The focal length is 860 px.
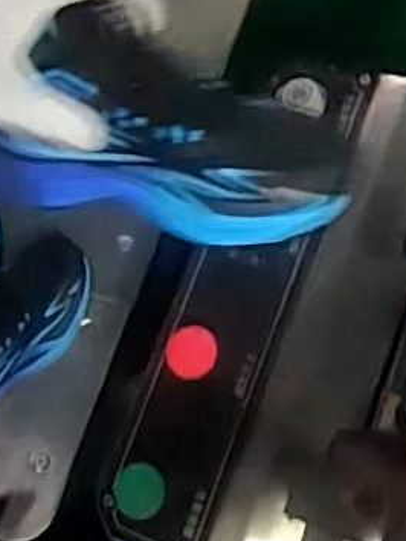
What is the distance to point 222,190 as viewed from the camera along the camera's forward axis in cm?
45.2

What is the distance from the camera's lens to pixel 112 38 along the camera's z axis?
43.7 centimetres

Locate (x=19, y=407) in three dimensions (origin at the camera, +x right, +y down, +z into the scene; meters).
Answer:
(-0.180, 0.134, 0.834)

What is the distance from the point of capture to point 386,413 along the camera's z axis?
0.648 metres

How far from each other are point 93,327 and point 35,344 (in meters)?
0.083

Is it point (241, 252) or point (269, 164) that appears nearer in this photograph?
point (269, 164)

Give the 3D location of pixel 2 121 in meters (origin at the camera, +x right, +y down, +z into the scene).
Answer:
(-0.105, -0.078, 0.443)

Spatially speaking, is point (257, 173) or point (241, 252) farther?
point (241, 252)

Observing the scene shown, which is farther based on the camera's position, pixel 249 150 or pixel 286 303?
pixel 286 303

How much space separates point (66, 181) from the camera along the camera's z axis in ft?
1.637

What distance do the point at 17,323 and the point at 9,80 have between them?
13.81 inches

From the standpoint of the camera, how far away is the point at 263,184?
1.454 feet

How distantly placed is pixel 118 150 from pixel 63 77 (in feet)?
0.159

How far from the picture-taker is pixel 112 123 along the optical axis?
447 mm

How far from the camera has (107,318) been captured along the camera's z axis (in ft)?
2.728

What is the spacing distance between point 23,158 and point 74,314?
1.025ft

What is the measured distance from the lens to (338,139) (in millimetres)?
445

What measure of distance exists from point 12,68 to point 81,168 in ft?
0.262

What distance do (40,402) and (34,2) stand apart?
1.640 feet

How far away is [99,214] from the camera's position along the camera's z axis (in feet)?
2.726

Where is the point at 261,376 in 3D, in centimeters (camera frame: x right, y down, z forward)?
(4.4, 8.0, 64.5)
